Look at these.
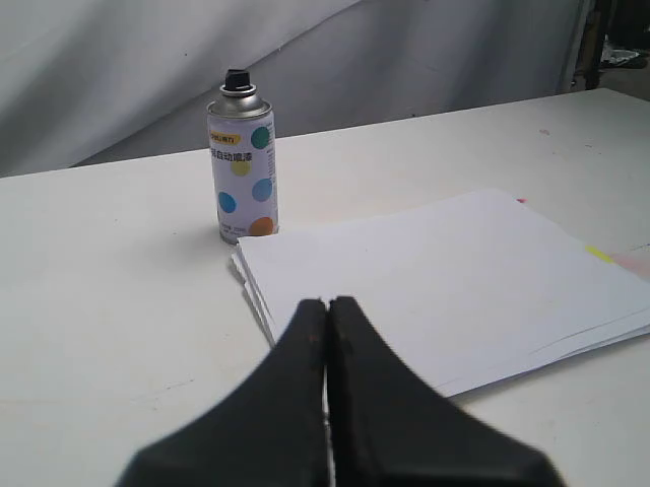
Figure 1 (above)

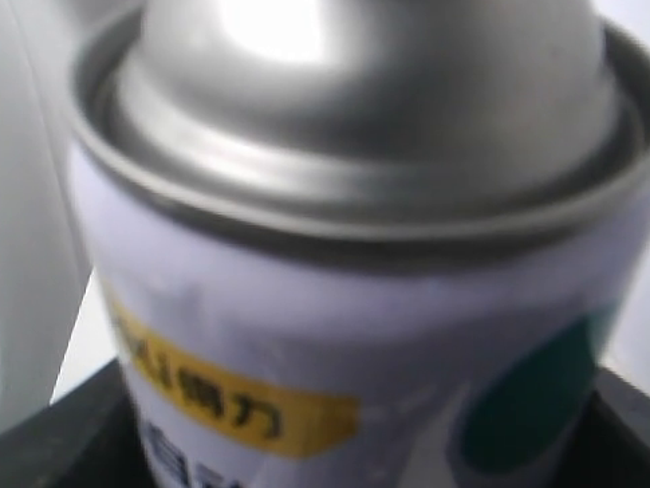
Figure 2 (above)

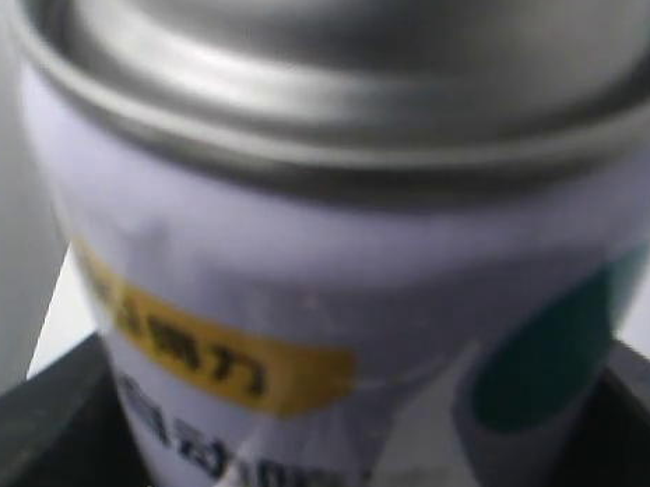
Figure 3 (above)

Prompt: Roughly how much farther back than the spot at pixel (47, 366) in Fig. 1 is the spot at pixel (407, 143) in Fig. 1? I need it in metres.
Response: Roughly 0.370 metres farther from the camera.

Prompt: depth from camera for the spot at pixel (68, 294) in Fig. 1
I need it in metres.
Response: About 0.425 metres from the camera.

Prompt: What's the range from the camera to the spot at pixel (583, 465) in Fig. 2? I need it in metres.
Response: Depth: 0.089 metres.

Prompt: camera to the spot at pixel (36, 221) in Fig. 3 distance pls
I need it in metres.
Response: Roughly 0.780 metres from the viewpoint.

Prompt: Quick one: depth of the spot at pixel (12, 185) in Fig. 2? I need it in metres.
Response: It's roughly 0.711 metres from the lens.

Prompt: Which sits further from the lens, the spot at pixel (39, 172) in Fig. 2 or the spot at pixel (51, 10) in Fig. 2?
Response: The spot at pixel (39, 172) in Fig. 2 sits farther back.

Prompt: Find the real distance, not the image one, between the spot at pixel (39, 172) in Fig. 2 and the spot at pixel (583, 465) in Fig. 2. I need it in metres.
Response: Estimated: 0.722 metres.

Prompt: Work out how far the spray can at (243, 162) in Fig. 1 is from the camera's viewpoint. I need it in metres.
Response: Roughly 0.445 metres.

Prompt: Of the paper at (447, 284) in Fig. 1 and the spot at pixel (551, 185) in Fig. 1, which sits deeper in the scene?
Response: The spot at pixel (551, 185) in Fig. 1 sits farther back.

